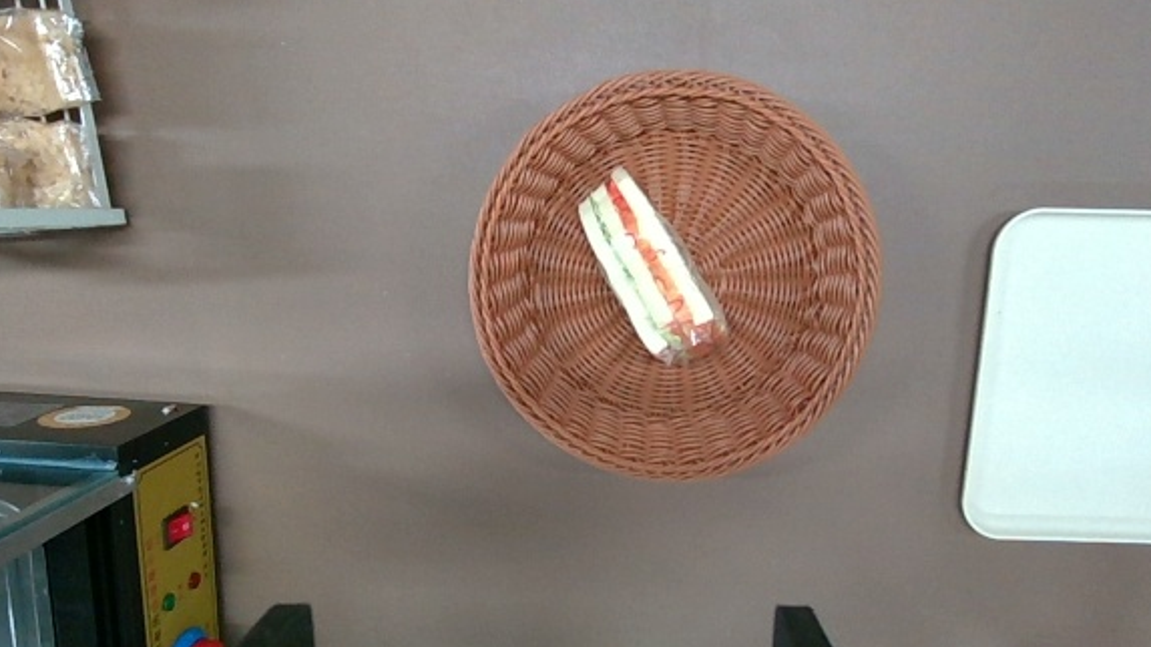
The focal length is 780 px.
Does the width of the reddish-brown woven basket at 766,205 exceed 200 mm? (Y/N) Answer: Y.
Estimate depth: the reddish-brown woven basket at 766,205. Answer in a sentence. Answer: From where the picture was taken, the reddish-brown woven basket at 766,205 is about 0.581 m away.
